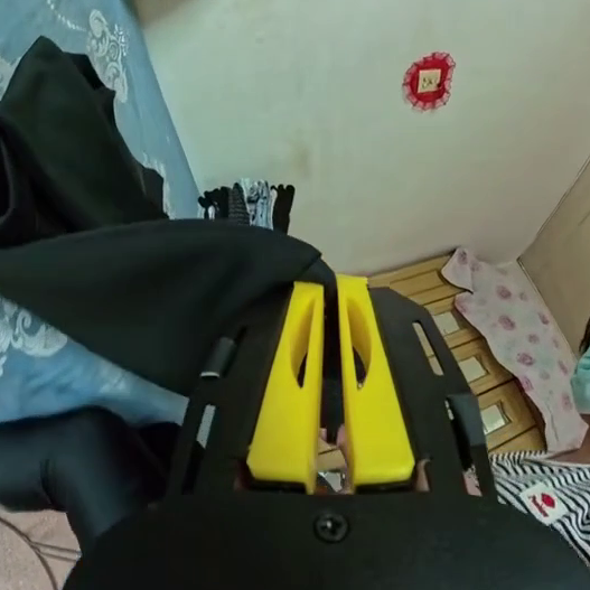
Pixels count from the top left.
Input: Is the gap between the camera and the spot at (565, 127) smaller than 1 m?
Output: No.
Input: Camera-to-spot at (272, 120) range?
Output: 1.49 m.
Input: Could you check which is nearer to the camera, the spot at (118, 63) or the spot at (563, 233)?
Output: The spot at (118, 63).
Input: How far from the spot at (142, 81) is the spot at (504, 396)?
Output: 3.24 m.
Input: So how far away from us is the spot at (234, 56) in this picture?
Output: 1.16 m.
